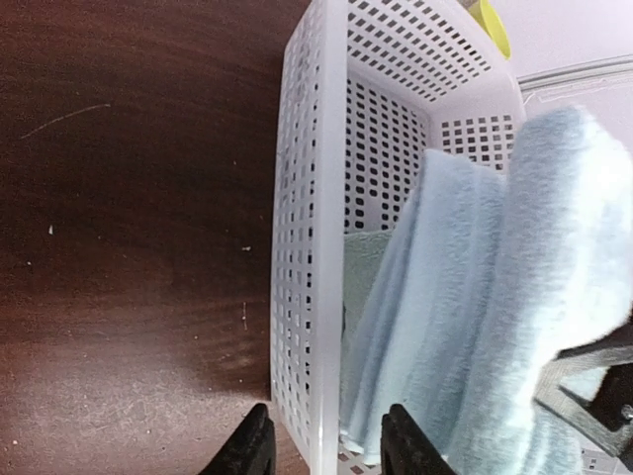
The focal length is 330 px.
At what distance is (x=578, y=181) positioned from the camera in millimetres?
81

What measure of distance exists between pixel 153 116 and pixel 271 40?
11.2 cm

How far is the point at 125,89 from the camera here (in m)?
0.156

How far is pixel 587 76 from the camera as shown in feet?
1.729

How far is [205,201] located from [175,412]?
0.437 feet

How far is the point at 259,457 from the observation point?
2.69 inches

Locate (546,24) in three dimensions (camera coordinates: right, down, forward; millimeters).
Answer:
(423, -426, 439)

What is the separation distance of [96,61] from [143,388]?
0.640 feet

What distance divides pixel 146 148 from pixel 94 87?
5.1cm

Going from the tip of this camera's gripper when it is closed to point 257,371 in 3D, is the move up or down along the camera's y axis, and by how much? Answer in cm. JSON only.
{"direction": "down", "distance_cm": 3.2}

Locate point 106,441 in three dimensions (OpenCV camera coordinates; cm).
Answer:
(-13.0, 11.6, 14.6)

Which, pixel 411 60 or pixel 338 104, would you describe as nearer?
pixel 338 104

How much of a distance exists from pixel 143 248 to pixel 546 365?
0.638 ft

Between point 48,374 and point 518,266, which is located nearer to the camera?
point 518,266

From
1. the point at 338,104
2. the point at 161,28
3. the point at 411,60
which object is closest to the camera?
the point at 338,104

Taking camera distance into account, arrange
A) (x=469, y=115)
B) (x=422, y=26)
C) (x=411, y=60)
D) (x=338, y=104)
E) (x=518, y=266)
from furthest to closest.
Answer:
1. (x=469, y=115)
2. (x=411, y=60)
3. (x=422, y=26)
4. (x=338, y=104)
5. (x=518, y=266)

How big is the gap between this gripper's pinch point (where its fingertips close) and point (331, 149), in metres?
0.093

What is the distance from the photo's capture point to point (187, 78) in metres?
0.181

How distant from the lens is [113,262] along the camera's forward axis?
15.7 cm

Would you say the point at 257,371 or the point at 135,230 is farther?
the point at 257,371

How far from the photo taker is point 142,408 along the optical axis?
6.43 inches

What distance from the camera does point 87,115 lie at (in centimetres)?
14.4

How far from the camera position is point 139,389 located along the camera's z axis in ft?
0.536

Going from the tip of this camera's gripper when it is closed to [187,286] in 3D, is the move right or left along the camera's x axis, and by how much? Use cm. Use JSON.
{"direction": "left", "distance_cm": 8.3}

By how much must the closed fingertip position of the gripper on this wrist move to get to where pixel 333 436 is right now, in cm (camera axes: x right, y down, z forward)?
(0.2, 2.2, 2.4)

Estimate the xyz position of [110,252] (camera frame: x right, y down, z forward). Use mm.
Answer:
(-117, 3, 156)

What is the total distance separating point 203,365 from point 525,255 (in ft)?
0.607
